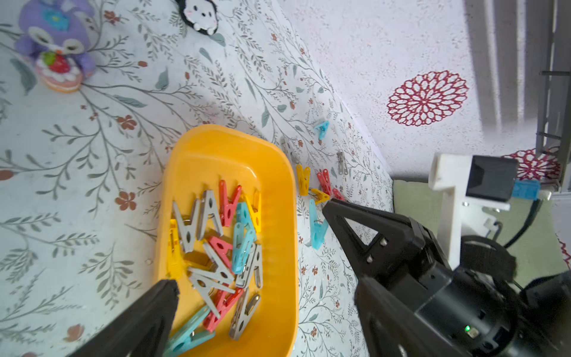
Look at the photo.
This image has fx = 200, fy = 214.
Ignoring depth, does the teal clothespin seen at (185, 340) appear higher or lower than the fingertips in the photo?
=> lower
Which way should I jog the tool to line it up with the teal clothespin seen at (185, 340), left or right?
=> left
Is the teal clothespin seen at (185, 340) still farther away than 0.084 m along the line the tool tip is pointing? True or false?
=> false
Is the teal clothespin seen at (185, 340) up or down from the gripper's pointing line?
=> down
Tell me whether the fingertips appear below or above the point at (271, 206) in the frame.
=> below
